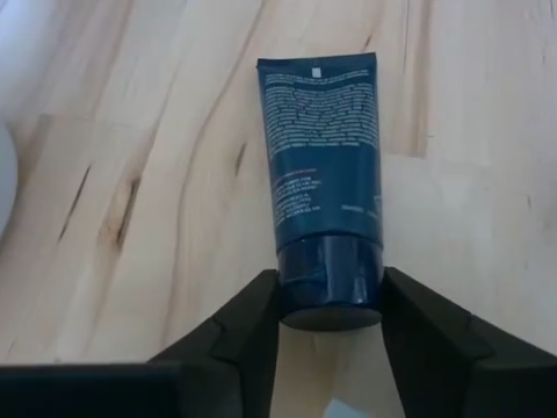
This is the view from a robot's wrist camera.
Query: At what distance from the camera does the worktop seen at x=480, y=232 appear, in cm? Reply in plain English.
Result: From where the picture was taken, the worktop seen at x=480, y=232 is about 12 cm away.
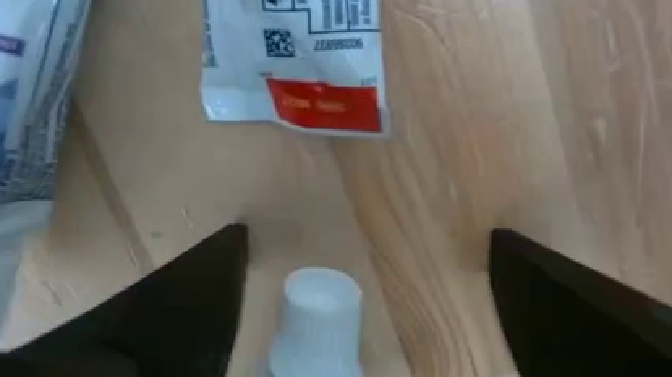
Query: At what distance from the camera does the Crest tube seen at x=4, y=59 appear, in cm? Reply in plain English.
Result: From where the picture was taken, the Crest tube seen at x=4, y=59 is about 8 cm away.
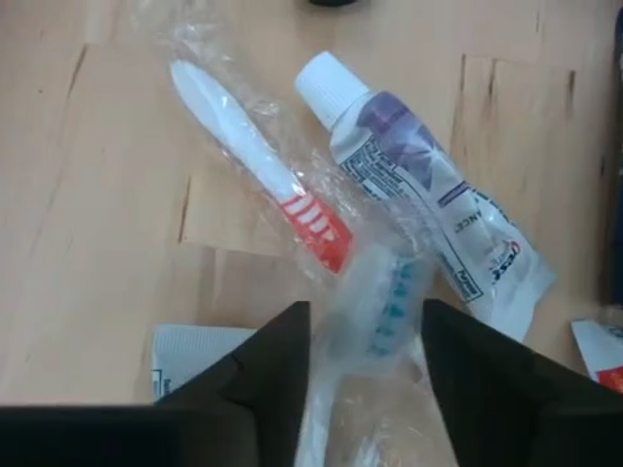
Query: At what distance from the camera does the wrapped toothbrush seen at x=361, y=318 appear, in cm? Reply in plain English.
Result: From where the picture was taken, the wrapped toothbrush seen at x=361, y=318 is about 12 cm away.
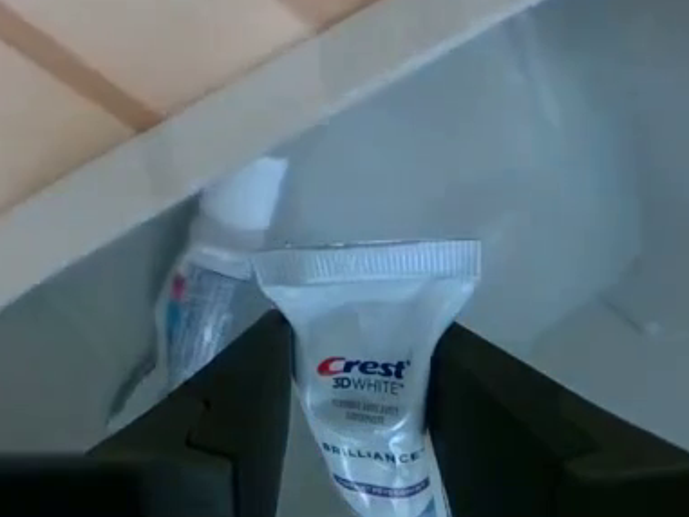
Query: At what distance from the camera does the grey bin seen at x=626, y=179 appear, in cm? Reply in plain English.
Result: From where the picture was taken, the grey bin seen at x=626, y=179 is about 18 cm away.
